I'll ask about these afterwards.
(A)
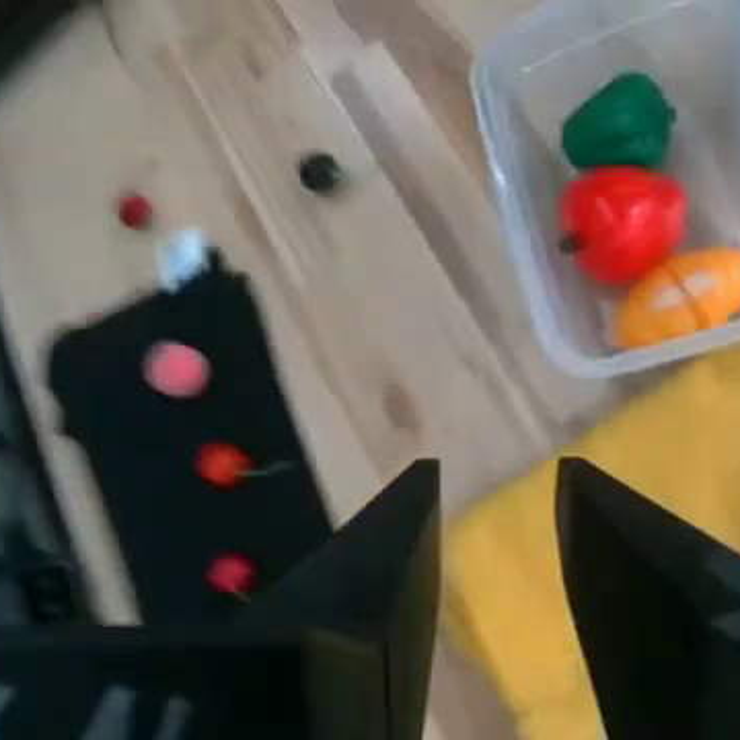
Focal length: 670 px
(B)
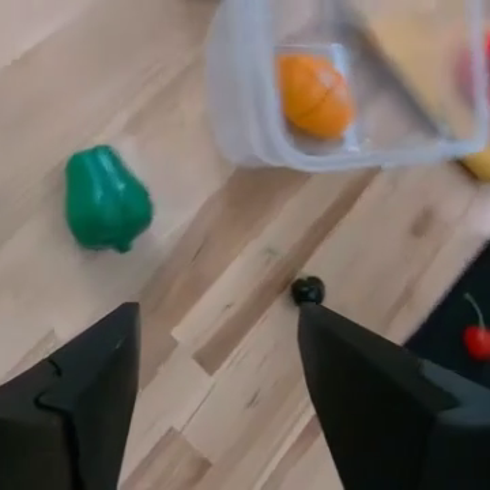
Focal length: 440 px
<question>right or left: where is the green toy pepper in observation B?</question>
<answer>Left</answer>
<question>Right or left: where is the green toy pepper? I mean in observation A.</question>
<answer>Right</answer>
